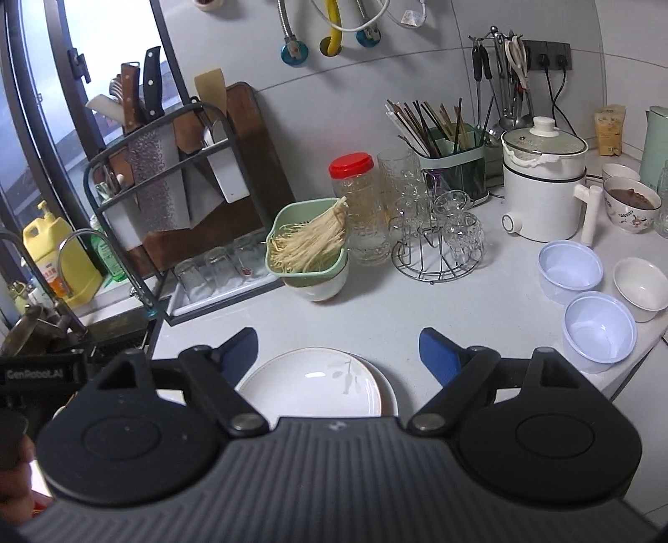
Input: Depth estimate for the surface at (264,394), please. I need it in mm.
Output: Around 372 millimetres.
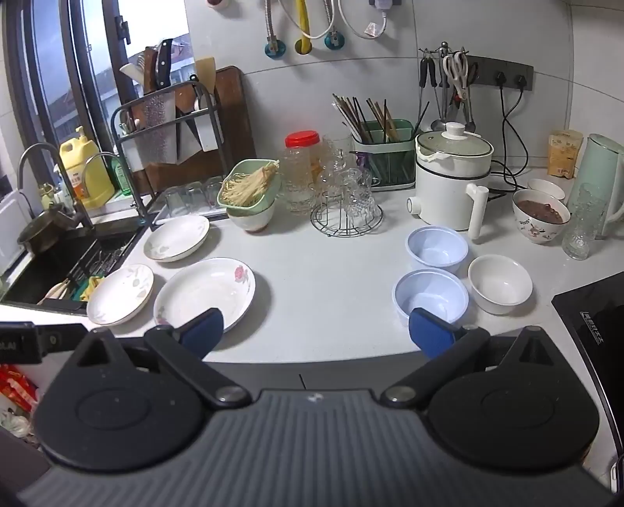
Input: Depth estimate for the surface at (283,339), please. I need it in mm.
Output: Around 423 millimetres.
